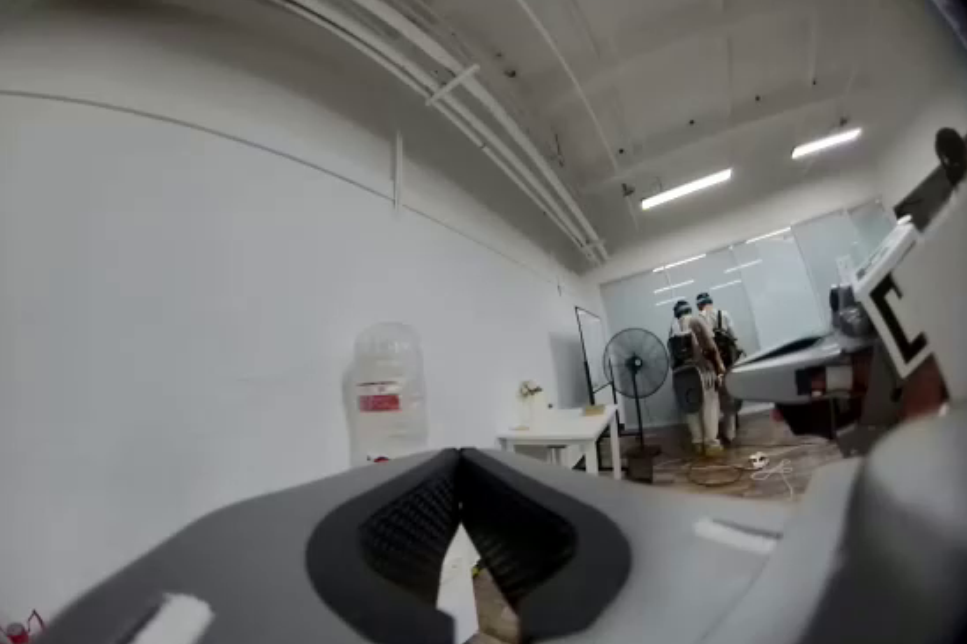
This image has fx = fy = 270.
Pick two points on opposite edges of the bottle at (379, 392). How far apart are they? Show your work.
Physical size ≈ 23.7 cm
Endpoints: (355, 392), (424, 392)
Apparent size = 424 - 355 = 69 px
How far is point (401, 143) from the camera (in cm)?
153.5
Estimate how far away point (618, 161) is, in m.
2.88
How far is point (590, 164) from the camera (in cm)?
308.7
